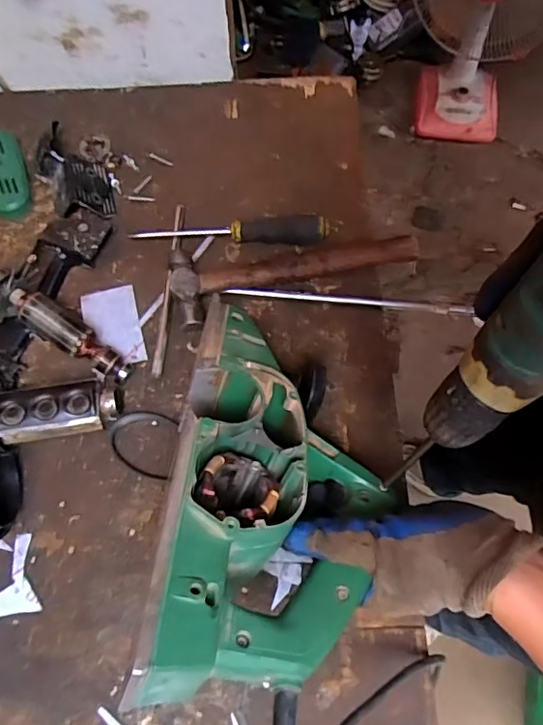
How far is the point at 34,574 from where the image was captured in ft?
1.394

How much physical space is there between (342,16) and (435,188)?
0.649 meters

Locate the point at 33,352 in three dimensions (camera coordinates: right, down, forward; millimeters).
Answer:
(-219, -8, 504)

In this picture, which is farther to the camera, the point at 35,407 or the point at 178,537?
the point at 35,407

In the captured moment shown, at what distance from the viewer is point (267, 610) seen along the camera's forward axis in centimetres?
41.0

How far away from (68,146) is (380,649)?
578 mm

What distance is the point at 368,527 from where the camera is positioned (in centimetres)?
33.1

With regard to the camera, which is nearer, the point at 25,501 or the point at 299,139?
the point at 25,501

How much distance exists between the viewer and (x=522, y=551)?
304 millimetres

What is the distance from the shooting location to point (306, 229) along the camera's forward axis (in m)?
0.538

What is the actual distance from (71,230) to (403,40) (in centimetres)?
158.6

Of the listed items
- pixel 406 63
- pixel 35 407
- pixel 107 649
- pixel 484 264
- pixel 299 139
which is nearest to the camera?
pixel 107 649

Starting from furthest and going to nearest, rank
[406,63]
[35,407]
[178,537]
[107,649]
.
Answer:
1. [406,63]
2. [35,407]
3. [107,649]
4. [178,537]

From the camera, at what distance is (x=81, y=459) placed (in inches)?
18.22

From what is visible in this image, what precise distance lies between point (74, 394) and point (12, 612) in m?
0.176

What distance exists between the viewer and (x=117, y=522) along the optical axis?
1.442 ft

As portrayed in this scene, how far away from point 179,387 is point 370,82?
1.590 metres

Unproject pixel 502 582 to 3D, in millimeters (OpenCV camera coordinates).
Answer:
(133, 126, 297)

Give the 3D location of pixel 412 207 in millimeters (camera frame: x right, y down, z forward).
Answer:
(397, -433, 1543)

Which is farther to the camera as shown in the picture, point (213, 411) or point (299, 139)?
point (299, 139)

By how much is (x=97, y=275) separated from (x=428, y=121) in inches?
56.82

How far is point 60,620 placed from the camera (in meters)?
0.409

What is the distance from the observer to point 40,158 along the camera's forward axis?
569mm
